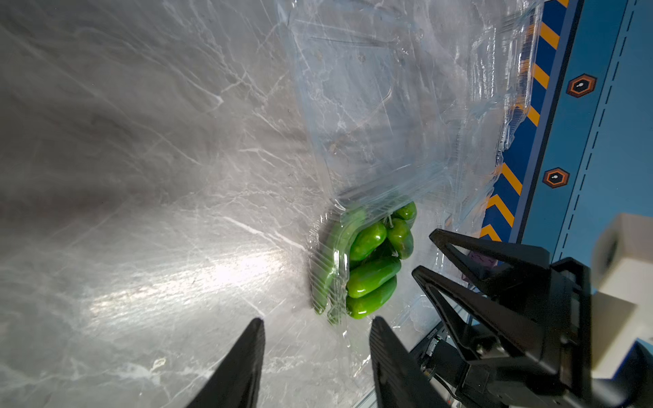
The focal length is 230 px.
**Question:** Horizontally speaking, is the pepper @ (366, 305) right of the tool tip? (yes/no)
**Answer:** Yes.

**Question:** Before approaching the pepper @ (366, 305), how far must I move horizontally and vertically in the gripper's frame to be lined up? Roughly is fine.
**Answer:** Right by 4 cm, down by 9 cm.

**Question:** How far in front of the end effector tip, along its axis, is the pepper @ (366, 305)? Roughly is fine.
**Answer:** Approximately 8 cm.

